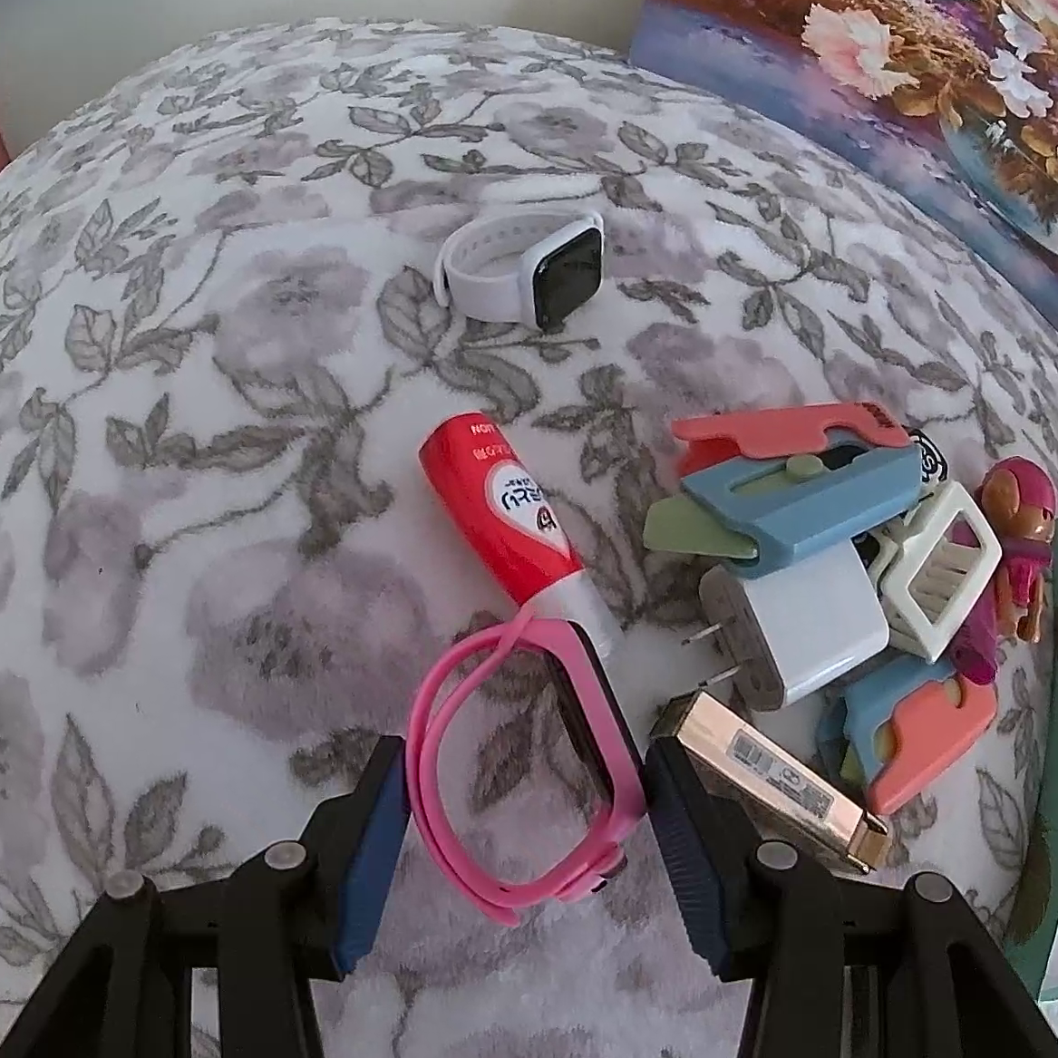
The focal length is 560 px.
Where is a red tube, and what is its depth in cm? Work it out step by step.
Pixel: (473, 469)
Edge pixels: (486, 565), (557, 518)
Size in the image = √((557 − 486)² + (565 − 518)²) = 85 px
Physical size ≈ 2.2 cm
Depth = focal length × physical size / size in the image = 560 × 2.2 / 85 = 14.5 cm
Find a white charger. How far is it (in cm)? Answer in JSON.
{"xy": [791, 628], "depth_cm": 13.1}
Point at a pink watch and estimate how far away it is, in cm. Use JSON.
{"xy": [589, 711], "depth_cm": 11.1}
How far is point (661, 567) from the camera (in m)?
0.16
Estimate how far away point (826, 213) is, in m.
0.22
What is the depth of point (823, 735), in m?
0.15
